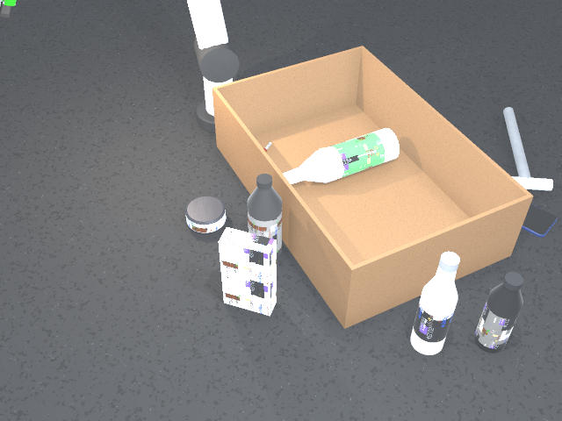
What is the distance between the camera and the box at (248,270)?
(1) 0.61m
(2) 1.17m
(2)
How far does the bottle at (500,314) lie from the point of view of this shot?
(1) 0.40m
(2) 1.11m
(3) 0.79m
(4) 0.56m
(2)
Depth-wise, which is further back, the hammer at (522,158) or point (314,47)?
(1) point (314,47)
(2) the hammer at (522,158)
(1)
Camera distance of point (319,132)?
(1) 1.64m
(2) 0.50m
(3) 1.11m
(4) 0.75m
(1)
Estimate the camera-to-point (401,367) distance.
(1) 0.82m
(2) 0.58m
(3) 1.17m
(3)
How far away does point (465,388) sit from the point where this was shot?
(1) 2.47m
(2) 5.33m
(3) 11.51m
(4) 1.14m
(4)
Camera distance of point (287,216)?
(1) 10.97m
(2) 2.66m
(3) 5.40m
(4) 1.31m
(4)
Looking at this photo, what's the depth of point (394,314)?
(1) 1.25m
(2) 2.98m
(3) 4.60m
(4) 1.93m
(1)
